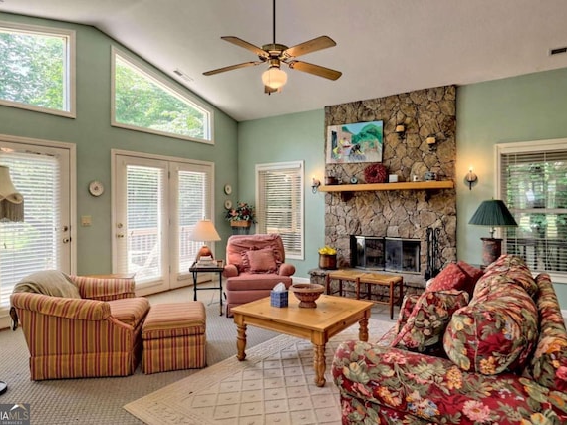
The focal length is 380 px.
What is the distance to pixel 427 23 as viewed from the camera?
4.10 metres

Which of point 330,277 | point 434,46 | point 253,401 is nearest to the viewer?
point 253,401

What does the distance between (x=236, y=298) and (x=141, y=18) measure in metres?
3.75

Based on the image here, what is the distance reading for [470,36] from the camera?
4199 mm

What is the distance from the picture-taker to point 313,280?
599 centimetres

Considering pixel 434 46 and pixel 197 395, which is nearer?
pixel 197 395

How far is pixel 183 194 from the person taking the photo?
6.43 m

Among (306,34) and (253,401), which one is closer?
(253,401)

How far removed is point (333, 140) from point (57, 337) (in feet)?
15.7

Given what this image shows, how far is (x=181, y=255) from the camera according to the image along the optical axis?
639 centimetres

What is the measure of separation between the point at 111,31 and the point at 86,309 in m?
4.05

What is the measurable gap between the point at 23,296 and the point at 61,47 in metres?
3.54

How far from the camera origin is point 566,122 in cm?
463

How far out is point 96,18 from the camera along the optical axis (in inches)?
191

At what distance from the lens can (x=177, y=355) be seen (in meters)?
3.14

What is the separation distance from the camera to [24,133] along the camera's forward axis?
447 cm

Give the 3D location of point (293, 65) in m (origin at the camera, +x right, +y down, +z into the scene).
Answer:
(0.09, -1.30, 3.35)

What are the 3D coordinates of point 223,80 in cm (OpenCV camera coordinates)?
(-95, -210, 600)

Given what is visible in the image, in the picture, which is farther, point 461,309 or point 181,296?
point 181,296

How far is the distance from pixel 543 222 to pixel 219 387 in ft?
14.6

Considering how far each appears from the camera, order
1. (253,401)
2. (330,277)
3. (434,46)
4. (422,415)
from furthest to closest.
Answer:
(330,277) → (434,46) → (253,401) → (422,415)

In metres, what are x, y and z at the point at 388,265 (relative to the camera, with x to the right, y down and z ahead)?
(1.64, 0.83, 5.93)

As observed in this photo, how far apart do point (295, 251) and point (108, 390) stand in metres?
4.40
